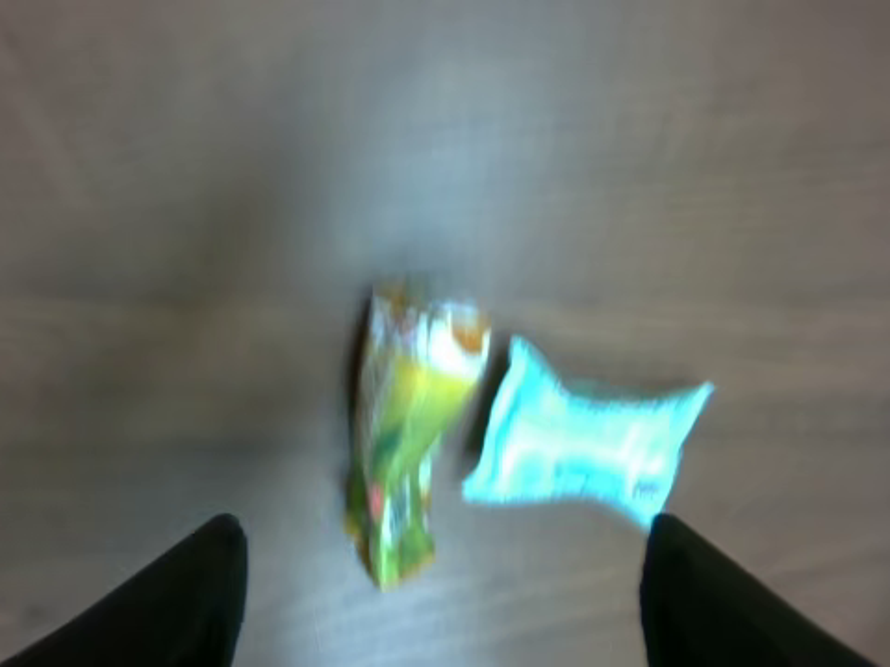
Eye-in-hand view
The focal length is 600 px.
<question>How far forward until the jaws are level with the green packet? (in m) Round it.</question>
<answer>~0.17 metres</answer>
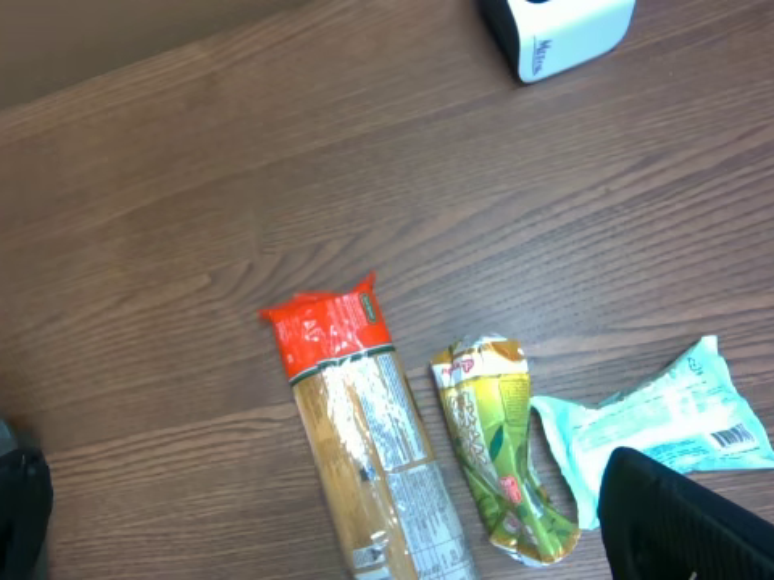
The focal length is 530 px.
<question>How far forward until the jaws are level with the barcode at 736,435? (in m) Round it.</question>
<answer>~0.18 metres</answer>
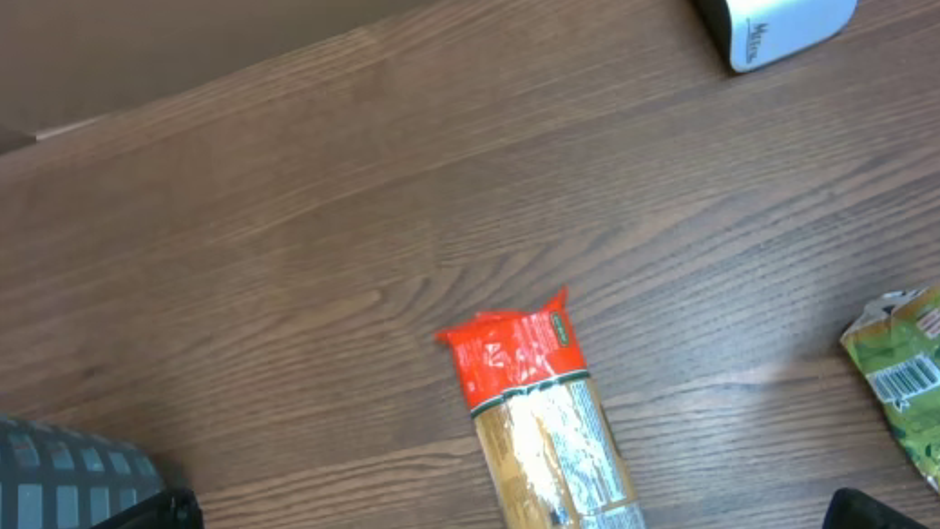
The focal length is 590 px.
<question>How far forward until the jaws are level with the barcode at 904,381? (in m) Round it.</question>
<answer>~0.20 metres</answer>
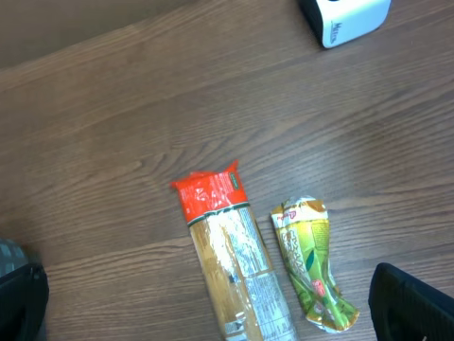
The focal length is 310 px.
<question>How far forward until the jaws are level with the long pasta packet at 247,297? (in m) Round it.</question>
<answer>~0.17 metres</answer>
